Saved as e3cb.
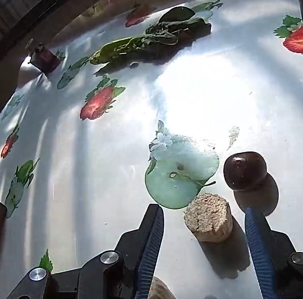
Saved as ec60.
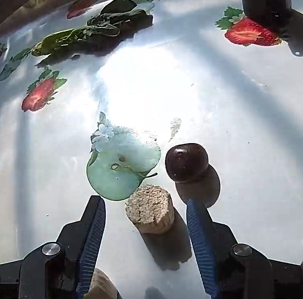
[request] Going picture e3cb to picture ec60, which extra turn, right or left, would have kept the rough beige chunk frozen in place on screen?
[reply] Left
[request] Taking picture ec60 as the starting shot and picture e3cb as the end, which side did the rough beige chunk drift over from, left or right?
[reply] Left
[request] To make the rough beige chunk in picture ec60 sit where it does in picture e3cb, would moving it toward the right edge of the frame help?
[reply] Yes
